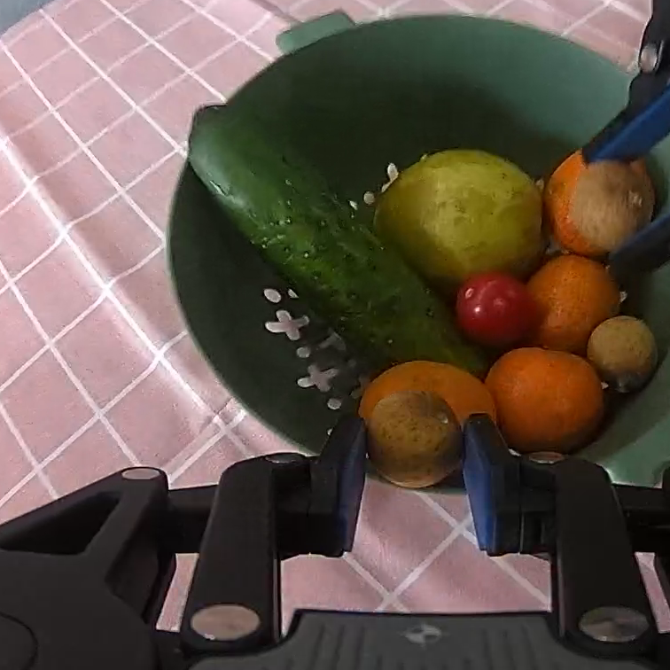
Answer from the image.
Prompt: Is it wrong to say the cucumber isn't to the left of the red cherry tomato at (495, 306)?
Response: Yes

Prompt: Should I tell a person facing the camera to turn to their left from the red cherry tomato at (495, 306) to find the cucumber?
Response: No

